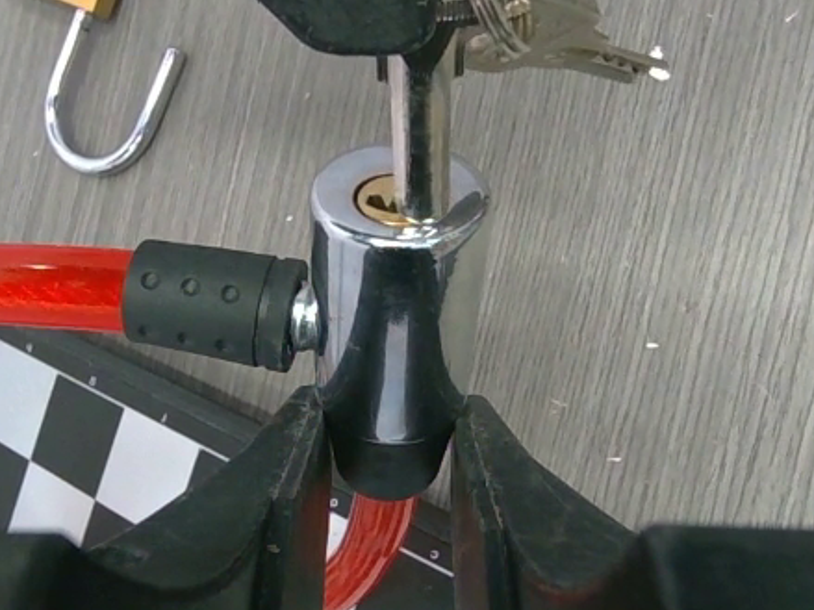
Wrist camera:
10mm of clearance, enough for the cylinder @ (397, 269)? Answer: no
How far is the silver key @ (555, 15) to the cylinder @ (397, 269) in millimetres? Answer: about 37mm
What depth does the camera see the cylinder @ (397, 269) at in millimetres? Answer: about 100mm
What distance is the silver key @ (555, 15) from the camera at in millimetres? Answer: about 98mm
